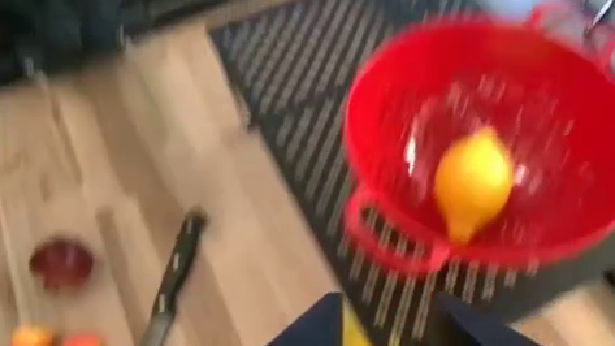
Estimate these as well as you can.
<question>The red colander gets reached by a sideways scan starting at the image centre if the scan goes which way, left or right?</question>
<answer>right</answer>
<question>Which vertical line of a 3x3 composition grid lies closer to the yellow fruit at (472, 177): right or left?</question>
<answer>right</answer>
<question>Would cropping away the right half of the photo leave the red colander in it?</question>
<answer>no</answer>
